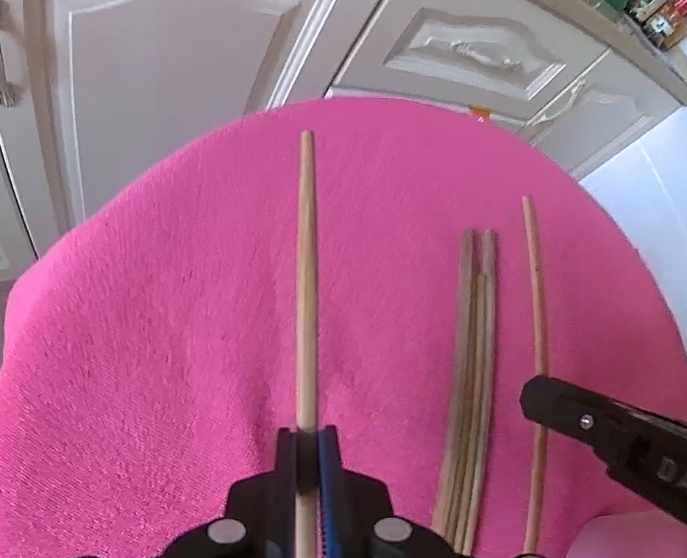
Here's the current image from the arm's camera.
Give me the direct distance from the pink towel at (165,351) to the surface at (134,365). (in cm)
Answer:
1.4 cm
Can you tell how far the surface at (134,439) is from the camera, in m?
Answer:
0.149 m
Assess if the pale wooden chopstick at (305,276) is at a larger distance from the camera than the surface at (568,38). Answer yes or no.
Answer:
no
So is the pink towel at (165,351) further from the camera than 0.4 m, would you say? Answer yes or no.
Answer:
no
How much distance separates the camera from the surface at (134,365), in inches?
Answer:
6.3 in
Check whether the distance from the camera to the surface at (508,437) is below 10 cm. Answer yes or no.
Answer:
no
